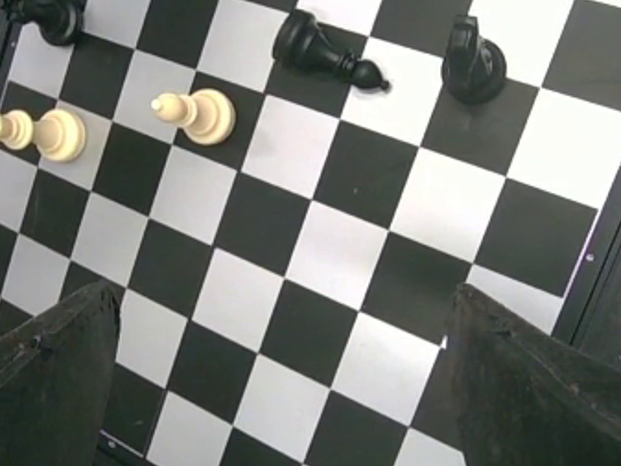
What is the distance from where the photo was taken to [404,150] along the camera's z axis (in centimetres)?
29.0

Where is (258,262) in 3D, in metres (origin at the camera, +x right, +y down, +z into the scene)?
(-0.023, 0.013, 0.315)

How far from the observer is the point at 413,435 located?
0.968 feet

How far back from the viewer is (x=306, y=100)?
30.5cm

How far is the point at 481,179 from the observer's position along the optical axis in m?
0.28

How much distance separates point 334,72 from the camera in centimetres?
29.1

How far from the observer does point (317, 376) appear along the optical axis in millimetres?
308

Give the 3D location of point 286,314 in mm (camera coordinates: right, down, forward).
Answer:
(-11, 34, 312)

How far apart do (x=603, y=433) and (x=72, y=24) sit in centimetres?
32.1

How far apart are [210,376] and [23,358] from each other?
0.756ft

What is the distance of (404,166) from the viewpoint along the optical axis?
291 millimetres

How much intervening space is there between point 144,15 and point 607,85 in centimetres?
20.3

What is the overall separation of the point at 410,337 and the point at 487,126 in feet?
0.29

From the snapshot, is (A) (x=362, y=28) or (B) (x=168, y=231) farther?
(B) (x=168, y=231)

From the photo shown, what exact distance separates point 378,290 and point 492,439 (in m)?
0.18

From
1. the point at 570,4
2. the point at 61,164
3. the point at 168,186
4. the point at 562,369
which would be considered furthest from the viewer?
the point at 61,164

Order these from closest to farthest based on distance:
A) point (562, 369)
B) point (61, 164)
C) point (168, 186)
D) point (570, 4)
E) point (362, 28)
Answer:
point (562, 369)
point (570, 4)
point (362, 28)
point (168, 186)
point (61, 164)

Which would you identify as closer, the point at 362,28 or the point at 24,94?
the point at 362,28

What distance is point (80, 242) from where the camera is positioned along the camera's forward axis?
34.9cm

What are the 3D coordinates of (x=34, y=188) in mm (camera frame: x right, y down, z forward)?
(-139, -22, 358)

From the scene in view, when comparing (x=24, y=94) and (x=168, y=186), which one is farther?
(x=24, y=94)

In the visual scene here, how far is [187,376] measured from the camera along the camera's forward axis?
0.33 metres

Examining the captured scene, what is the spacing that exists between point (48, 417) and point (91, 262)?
0.25m
